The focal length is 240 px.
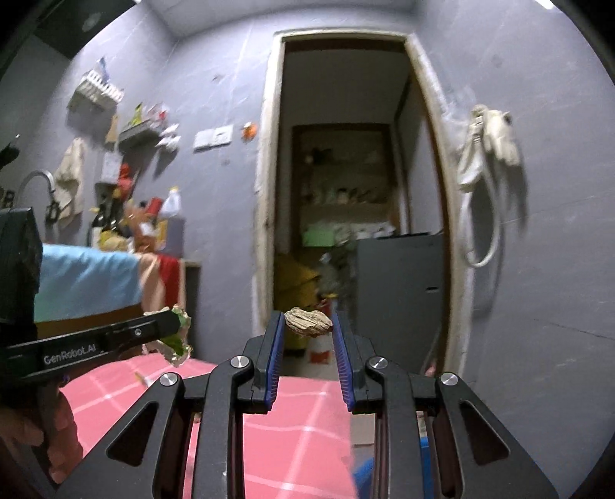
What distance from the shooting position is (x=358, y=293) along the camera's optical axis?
1.080 meters

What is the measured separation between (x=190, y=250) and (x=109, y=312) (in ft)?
1.507

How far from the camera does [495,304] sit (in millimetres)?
619

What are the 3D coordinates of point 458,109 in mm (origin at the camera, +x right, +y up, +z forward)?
(611, 582, 657)

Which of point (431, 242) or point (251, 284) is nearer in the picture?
point (251, 284)

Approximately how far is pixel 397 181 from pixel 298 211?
917 millimetres

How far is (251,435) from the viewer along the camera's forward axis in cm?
24.7

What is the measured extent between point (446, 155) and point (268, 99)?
0.749m

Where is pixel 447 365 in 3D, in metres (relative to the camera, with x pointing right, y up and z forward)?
(0.542, -0.416, 0.710)

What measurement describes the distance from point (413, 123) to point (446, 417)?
73.34 inches

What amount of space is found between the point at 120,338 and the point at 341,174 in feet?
7.118

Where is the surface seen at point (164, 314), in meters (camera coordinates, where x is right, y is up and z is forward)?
(-0.104, -0.043, 0.149)

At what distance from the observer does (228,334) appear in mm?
784

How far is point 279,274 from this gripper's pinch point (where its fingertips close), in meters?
1.595

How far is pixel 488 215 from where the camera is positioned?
2.118ft

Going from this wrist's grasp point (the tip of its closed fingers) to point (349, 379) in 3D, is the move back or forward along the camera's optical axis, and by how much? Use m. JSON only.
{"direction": "back", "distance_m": 0.055}

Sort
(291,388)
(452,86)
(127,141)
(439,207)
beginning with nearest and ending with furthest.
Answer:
(291,388), (452,86), (127,141), (439,207)

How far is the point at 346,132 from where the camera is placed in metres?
2.071

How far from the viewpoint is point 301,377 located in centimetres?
138.5

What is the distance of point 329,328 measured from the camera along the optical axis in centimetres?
11.9

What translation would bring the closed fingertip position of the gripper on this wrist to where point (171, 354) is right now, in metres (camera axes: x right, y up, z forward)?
(-0.100, -0.037, 0.015)

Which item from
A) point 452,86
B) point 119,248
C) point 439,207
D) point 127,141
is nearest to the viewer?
point 119,248

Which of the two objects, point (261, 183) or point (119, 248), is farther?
point (261, 183)

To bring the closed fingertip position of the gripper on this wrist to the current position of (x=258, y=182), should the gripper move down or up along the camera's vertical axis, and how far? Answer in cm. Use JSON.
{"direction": "up", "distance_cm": 29.9}

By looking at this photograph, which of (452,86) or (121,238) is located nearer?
(121,238)

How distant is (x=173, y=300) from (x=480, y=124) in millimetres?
1116

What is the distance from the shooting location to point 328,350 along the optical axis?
159.7cm
